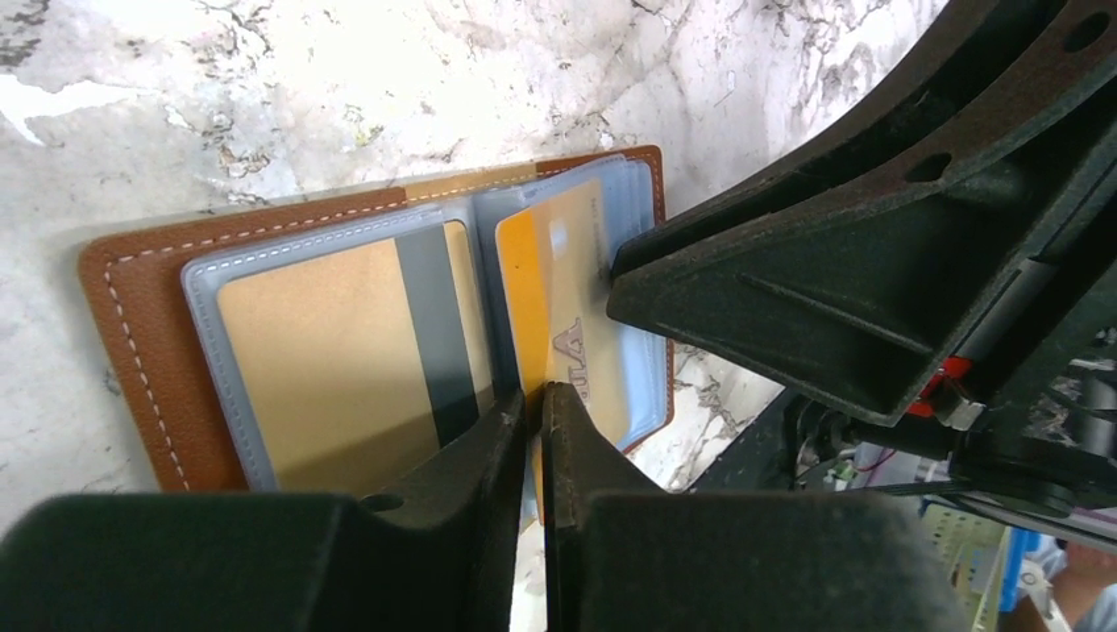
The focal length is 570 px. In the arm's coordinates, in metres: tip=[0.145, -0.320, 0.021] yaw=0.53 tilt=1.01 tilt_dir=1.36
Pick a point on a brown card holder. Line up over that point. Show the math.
Brown card holder: at (129, 263)
Where the gripper would land: (499, 383)
Gap right in the picture ≈ -0.080 m
Gap up in the picture ≈ 0.039 m
Picture right, in the arm's axes = (cos(yaw), sin(yaw)) = (cos(0.53), sin(0.53)) = (0.863, 0.506)
Picture up, in the arm's axes = (-sin(yaw), cos(yaw)) = (-0.506, 0.863)
Move = gap right × picture right + gap up × picture up = -0.080 × (0.863, 0.506) + 0.039 × (-0.506, 0.863) = (-0.089, -0.007) m
New position = tip + move = (0.145, -0.320) + (-0.089, -0.007) = (0.056, -0.327) m
Distance to move = √((-0.089)² + (-0.007)²) = 0.089 m
Lined up to begin with (within 0.02 m)? 0.089 ≥ 0.02, so no
